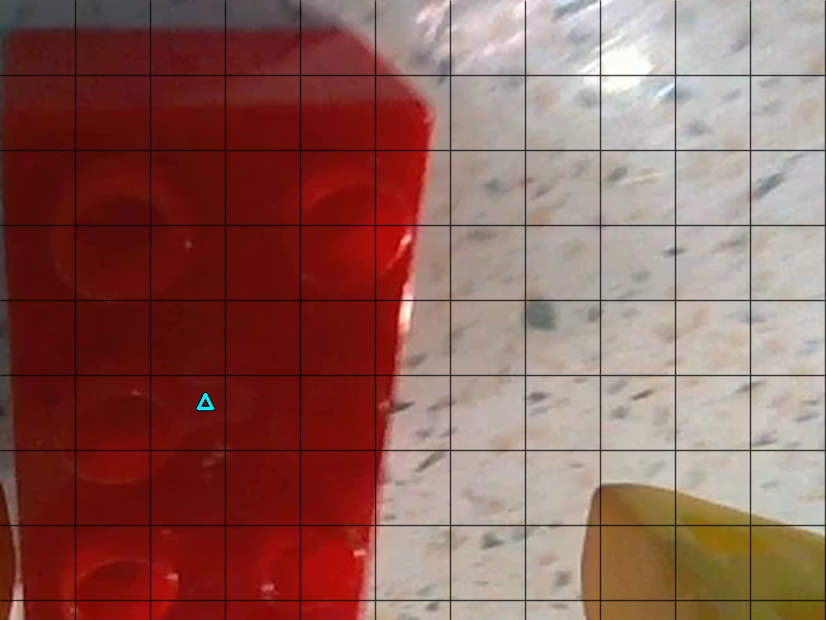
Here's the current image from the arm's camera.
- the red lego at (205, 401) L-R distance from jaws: 7 mm left.
